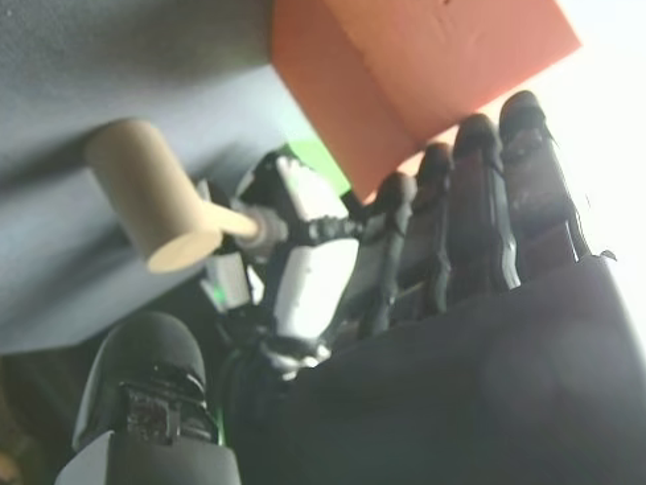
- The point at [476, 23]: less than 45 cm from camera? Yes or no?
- Yes.
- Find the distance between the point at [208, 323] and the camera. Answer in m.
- Looks like 0.810 m.
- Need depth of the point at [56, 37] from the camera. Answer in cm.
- Roughly 17.0 cm from the viewpoint.
